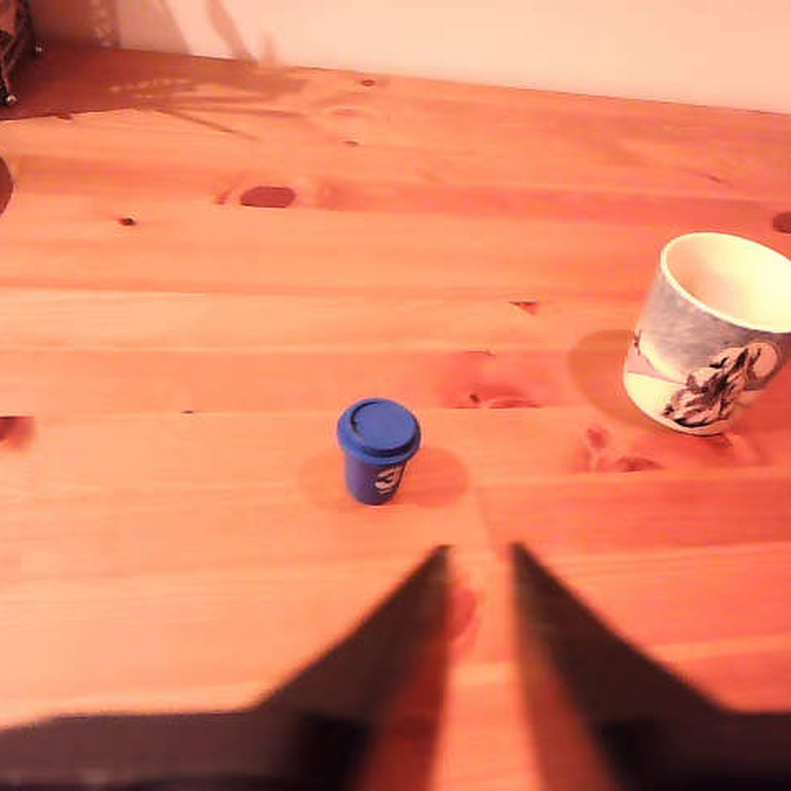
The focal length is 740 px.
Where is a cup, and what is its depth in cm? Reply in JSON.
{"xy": [722, 332], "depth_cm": 35.8}
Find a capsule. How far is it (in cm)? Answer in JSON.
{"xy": [379, 449], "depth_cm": 31.1}
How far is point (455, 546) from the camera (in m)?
0.334
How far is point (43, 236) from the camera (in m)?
0.435
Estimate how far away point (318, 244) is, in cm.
47.8
